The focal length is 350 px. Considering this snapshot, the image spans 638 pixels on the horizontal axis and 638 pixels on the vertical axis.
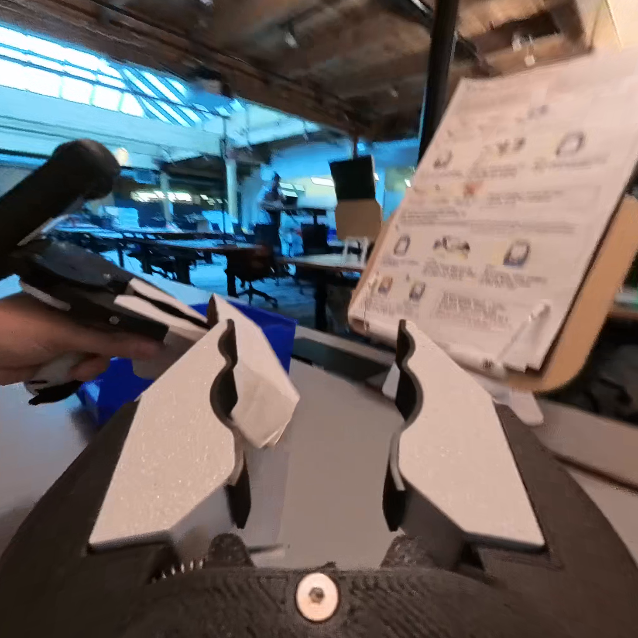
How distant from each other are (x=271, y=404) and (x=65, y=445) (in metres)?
0.341

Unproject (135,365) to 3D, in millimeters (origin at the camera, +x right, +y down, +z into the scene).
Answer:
(-150, 40, 282)

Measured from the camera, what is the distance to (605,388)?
222.3 cm

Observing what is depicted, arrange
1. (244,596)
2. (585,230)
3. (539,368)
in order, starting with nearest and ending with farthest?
(244,596) → (539,368) → (585,230)

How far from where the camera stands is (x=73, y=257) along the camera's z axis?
26.7cm

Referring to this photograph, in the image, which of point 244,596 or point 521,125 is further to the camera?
point 521,125

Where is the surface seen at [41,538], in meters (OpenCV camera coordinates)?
(-0.048, 0.038, 0.056)

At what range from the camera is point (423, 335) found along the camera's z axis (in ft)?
0.388

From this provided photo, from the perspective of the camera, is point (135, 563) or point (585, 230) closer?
point (135, 563)

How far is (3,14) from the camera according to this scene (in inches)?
157.24

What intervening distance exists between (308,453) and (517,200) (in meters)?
0.410

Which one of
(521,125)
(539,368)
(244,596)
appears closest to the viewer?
(244,596)

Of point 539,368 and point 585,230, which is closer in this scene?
point 539,368

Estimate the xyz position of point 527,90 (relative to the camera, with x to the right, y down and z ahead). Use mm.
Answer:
(300, -324, 548)

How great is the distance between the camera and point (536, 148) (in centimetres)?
48.5

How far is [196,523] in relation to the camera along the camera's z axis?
0.061 m

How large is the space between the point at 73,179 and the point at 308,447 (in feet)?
1.069

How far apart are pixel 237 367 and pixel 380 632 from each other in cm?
16.6

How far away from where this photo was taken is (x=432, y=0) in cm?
422.5

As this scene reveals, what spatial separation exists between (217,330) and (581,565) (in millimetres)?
109

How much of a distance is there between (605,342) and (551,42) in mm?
5087

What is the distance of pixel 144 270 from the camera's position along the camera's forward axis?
15.514 ft

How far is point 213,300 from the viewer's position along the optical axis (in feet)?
0.948
